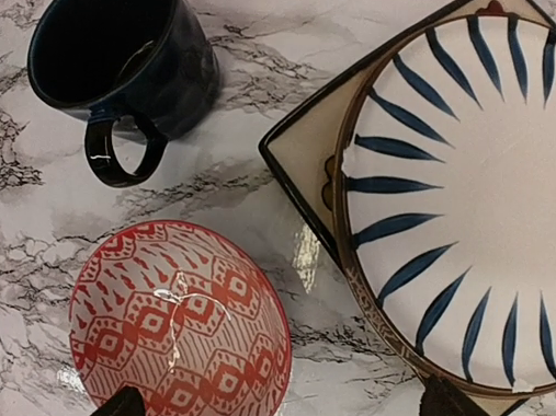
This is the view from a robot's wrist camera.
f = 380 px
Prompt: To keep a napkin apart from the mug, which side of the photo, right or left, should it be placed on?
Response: right

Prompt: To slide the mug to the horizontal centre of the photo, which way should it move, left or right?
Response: right

